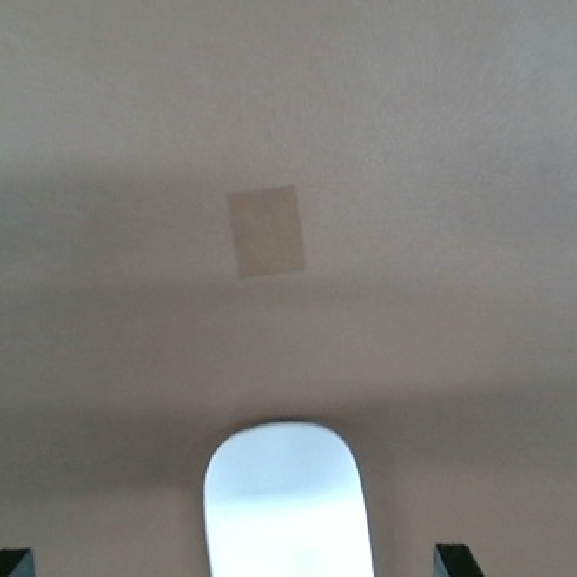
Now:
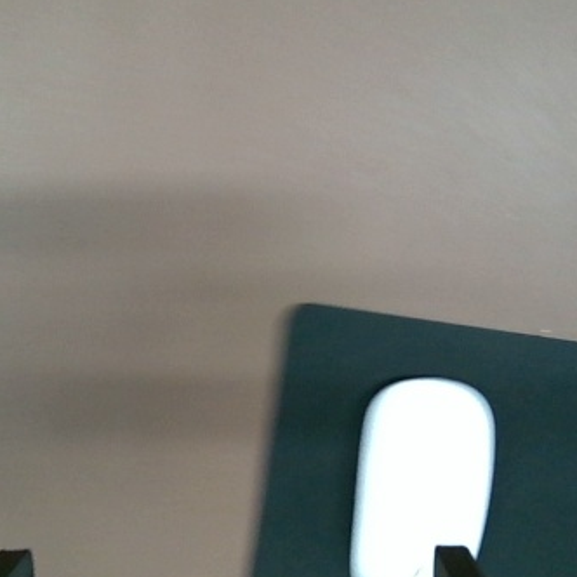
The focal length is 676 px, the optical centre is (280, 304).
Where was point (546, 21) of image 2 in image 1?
out of view
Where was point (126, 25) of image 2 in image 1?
[567, 34]
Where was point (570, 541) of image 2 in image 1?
out of view
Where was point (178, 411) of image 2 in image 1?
out of view
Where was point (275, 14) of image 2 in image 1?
out of view
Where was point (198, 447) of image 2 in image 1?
out of view
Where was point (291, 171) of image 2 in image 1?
out of view
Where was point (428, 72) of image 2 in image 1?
out of view
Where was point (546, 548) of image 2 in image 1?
out of view
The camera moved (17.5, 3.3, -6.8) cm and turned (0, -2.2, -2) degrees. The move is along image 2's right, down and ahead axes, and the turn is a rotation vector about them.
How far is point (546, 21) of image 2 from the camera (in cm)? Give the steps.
Match in image 1: out of view, so can't triangulate
Depth ≈ 28.5 cm
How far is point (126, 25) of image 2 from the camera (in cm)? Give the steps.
Match in image 1: (567, 34)
Lens distortion: small
Without the rotation = (567, 34) rotated by (0, 2.2, 2) degrees = (608, 40)
Shift in x = 608 − 126 = 482 px
Pixels from centre = 608 − 280 = 328 px
Depth = (focal length × move right − pixels from centre × move ahead) / shift = (676 × 17.5 − 328 × (-6.8)) / 482 = (11830 − (-2230.4)) / 482 = 14060.4 / 482 = 29.2 cm
